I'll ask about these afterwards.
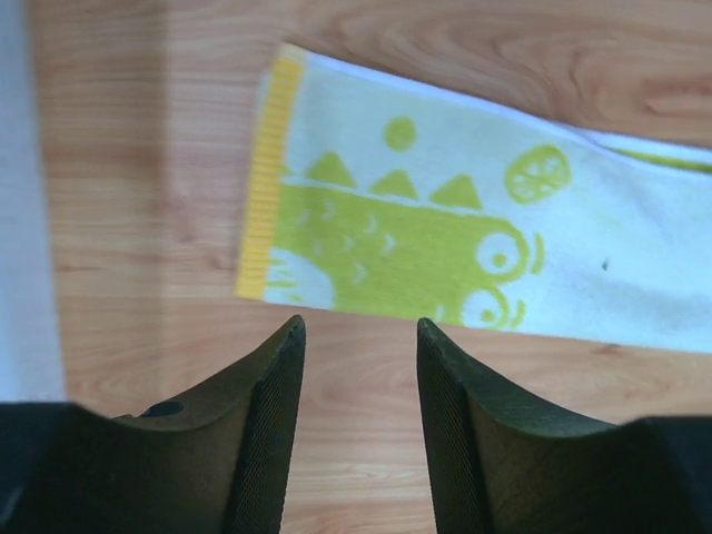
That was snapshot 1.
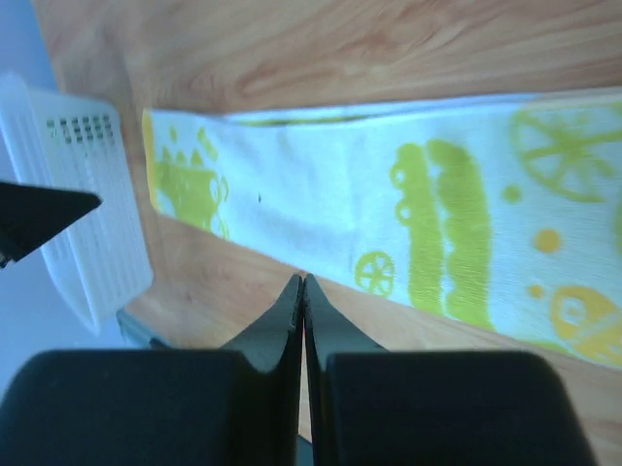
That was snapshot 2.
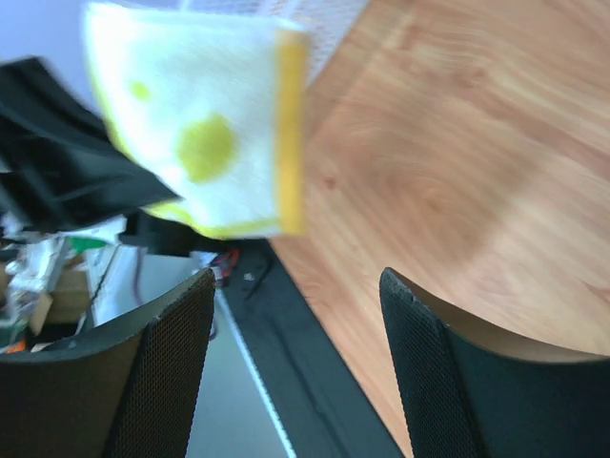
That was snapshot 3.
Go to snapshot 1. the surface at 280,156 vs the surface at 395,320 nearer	the surface at 280,156
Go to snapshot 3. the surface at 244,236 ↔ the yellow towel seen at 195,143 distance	6.7 centimeters
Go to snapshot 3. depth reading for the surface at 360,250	37.3 centimeters
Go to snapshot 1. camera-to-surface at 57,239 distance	21.7 centimeters
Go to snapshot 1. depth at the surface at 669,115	21.9 centimeters
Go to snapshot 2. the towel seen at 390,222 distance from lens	24.0 centimeters
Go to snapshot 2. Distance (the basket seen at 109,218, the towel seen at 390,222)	43.4 centimeters
